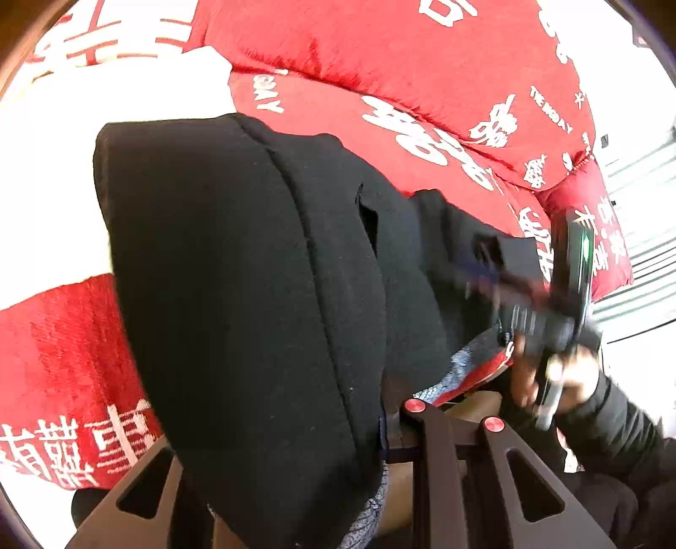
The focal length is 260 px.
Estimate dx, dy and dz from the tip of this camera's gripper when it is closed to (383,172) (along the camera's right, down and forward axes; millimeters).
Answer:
(56, -183, 176)

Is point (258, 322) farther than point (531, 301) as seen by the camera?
No

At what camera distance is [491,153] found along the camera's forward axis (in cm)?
59.9

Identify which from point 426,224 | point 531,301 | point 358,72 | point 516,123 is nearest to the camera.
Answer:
point 531,301

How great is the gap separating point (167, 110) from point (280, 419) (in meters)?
0.313

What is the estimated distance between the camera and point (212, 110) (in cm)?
22.4

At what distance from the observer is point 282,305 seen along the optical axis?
6.8 centimetres

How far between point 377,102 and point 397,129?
9.6 centimetres

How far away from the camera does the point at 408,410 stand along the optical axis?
0.256ft

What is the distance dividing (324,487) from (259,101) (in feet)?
1.280

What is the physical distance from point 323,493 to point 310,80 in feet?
1.706

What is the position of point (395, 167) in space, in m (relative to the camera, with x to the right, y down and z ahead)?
(0.076, -0.164, 0.324)

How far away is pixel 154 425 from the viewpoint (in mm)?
120

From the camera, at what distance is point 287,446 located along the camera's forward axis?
0.197 feet

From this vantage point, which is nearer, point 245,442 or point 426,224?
point 245,442

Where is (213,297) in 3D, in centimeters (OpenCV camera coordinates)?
(-3.1, 0.2, 5.9)

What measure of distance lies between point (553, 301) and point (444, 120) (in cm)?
52.8

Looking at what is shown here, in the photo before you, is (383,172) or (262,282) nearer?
(262,282)

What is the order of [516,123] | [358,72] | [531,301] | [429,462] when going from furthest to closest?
[516,123]
[358,72]
[531,301]
[429,462]

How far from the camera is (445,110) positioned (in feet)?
1.495

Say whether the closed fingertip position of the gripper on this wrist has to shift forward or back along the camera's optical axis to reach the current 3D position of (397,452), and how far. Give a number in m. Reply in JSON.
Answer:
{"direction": "back", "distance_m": 0.064}

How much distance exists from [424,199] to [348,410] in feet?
0.866

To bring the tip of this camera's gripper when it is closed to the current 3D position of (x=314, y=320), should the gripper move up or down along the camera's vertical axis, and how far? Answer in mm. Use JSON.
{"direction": "up", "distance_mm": 26}

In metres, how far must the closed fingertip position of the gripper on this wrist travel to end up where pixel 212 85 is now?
0.356

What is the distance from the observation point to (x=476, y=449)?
0.209 feet

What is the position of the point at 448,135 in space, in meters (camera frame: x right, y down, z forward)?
(0.272, -0.380, 0.531)

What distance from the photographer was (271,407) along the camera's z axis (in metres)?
0.061
